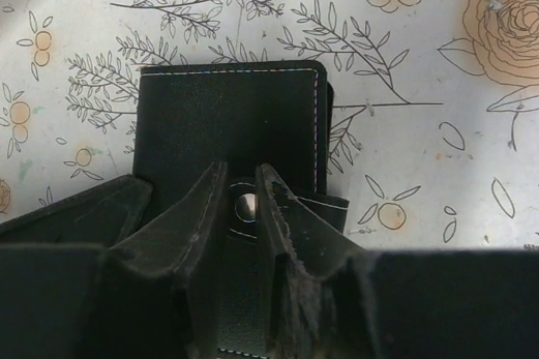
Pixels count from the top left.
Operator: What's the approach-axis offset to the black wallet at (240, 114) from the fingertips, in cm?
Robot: 2.3 cm.
